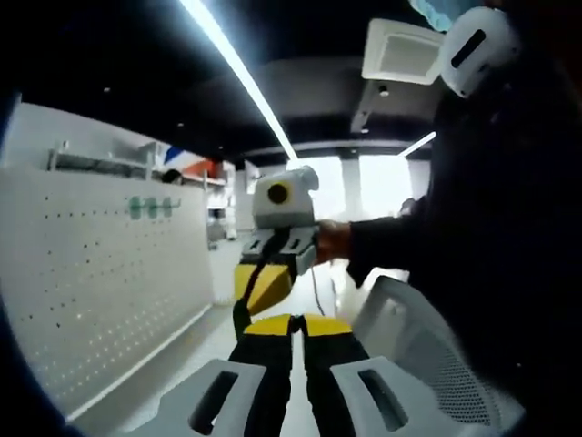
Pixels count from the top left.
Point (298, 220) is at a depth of 0.7 ft.
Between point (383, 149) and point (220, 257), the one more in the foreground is point (220, 257).
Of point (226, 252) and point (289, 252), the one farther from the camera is point (226, 252).
